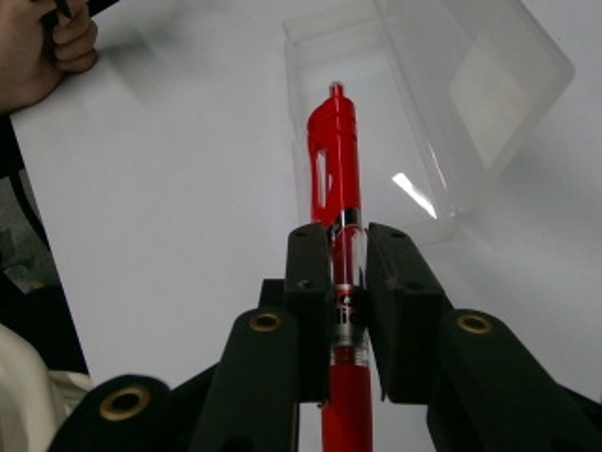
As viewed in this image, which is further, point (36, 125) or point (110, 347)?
point (36, 125)

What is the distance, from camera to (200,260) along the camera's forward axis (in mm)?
230

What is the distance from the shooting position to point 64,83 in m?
0.400

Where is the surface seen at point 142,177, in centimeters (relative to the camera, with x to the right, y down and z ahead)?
(-11.1, -3.3, 28.6)

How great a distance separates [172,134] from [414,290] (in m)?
0.274

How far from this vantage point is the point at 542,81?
0.439 feet

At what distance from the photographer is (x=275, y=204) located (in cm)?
23.8

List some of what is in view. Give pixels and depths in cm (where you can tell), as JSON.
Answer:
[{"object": "red pen", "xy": [335, 170], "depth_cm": 10.1}, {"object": "clear case", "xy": [431, 104]}]

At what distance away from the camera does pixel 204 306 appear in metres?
0.212

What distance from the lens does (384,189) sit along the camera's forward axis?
22.3 centimetres

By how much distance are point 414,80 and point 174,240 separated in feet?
0.601

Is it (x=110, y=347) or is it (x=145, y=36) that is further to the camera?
(x=145, y=36)

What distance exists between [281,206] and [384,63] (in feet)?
0.436

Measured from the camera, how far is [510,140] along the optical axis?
0.489 ft

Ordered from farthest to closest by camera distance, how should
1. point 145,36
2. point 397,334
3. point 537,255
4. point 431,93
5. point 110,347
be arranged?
point 145,36 → point 431,93 → point 110,347 → point 537,255 → point 397,334

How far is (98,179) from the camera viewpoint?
0.298 metres

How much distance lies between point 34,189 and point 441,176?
0.964 ft

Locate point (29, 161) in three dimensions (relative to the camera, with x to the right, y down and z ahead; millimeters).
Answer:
(-225, -54, 338)
